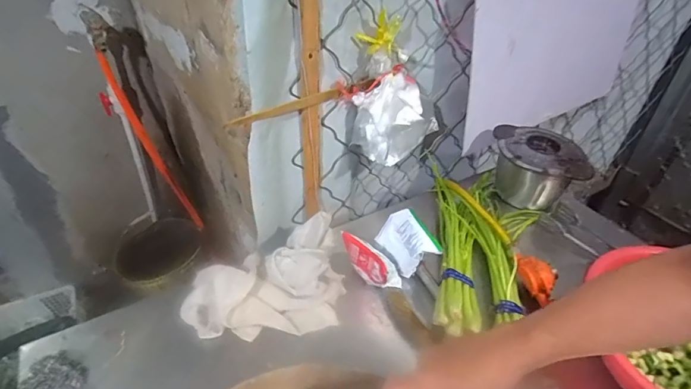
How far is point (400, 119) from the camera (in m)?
0.883
